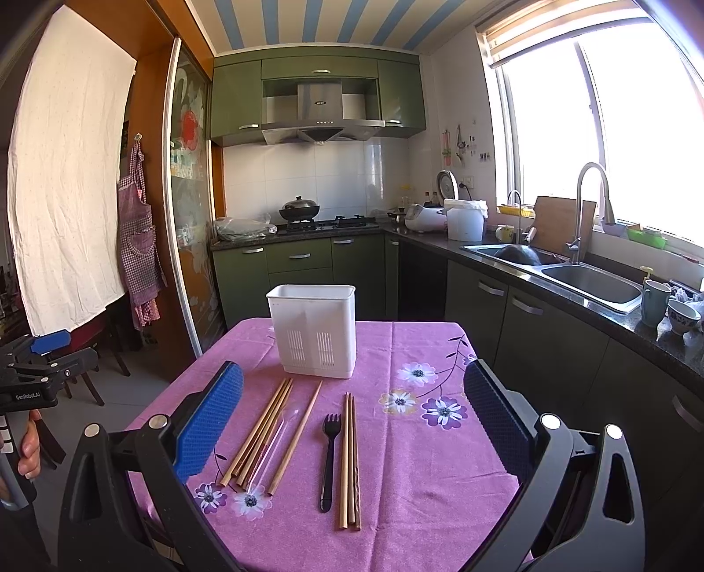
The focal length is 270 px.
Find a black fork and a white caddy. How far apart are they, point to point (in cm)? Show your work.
Black fork: pixel (328, 457), depth ≈ 30.1 cm
White caddy: pixel (312, 331), depth ≈ 44.0 cm
Offset across the image ≈ 15.3 cm
Depth offset = 44.0 − 30.1 = 13.9 cm
Distance = √(offset across the image² + depth offset²) = √(15.3² + 13.9²) = 20.7 cm
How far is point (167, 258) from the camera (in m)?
1.193
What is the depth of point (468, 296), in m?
1.011
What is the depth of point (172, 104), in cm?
101.9
